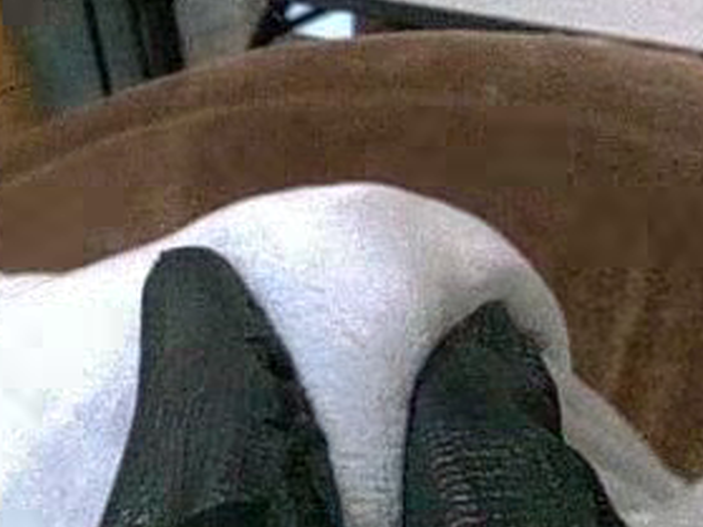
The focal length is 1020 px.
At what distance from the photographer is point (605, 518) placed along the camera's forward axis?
2.66 inches

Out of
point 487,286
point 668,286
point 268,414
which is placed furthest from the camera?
point 668,286

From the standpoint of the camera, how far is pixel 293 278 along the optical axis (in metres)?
0.084

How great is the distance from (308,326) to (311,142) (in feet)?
1.766

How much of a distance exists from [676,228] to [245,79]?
29.0 cm

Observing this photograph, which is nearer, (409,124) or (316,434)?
(316,434)

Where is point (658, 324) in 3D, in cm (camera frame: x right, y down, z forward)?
(14.1, 2.8, 49.3)

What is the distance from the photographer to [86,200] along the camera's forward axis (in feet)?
2.112

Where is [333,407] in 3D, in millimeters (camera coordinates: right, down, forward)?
(-1, 10, 73)

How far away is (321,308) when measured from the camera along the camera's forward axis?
0.262ft

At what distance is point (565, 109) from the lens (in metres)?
0.548

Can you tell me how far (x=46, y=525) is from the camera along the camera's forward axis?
0.099 m

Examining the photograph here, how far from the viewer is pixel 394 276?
8.2 centimetres

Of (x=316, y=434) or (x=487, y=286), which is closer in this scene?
(x=316, y=434)

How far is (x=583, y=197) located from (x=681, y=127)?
0.189ft

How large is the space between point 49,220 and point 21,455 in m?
0.562

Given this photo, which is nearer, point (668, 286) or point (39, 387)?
point (39, 387)

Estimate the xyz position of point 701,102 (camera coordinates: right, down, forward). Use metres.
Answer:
(0.173, -0.081, 0.525)

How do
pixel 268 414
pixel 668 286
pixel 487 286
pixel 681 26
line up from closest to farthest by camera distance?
1. pixel 268 414
2. pixel 487 286
3. pixel 668 286
4. pixel 681 26

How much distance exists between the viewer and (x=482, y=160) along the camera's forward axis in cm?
55.7

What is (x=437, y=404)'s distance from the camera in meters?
0.073

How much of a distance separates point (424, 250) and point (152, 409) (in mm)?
27
